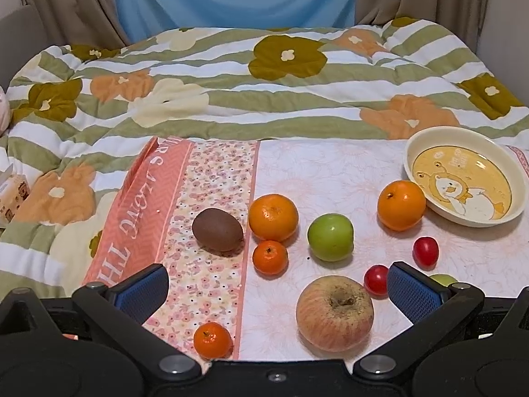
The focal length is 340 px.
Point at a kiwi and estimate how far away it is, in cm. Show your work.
Pixel: (216, 229)
Endpoints: (194, 219), (241, 242)
Span in the image = √((241 − 194)² + (242 − 219)²) = 52 px
Real span ≈ 6.3 cm
Depth = focal length × real span ÷ span in the image = 340 × 6.3 ÷ 52 = 41.2 cm
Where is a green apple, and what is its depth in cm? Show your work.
Pixel: (330, 235)
Endpoints: (330, 213), (330, 261)
Span in the image = 261 − 213 = 48 px
Real span ≈ 5.2 cm
Depth = focal length × real span ÷ span in the image = 340 × 5.2 ÷ 48 = 36.8 cm
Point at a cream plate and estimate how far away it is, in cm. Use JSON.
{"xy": [472, 182], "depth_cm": 44.7}
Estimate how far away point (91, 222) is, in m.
0.688
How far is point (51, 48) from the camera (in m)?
1.084
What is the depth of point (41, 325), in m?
0.067
